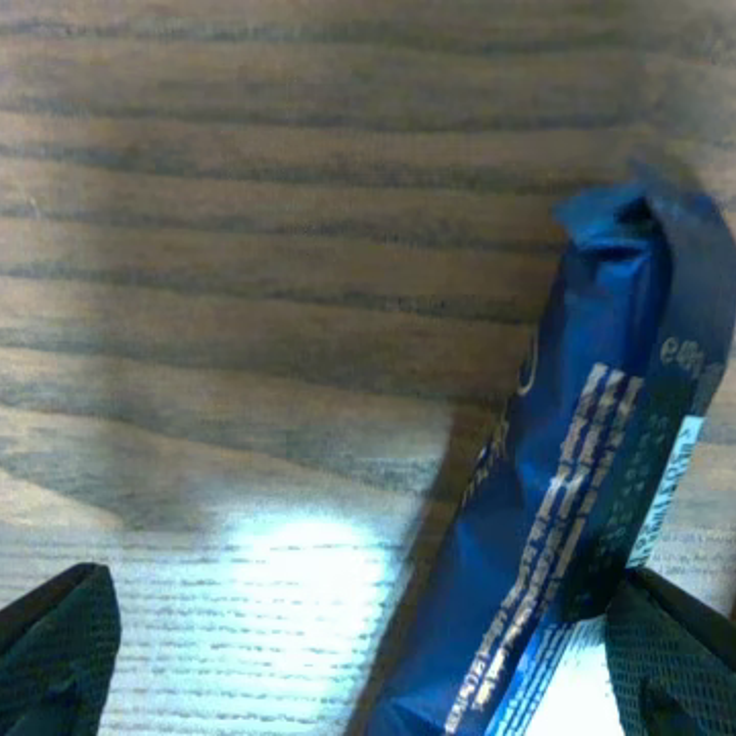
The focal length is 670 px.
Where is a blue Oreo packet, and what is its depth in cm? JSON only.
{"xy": [622, 371], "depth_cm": 8.8}
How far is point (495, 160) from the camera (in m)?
0.11
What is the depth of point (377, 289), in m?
0.11
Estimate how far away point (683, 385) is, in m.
0.09
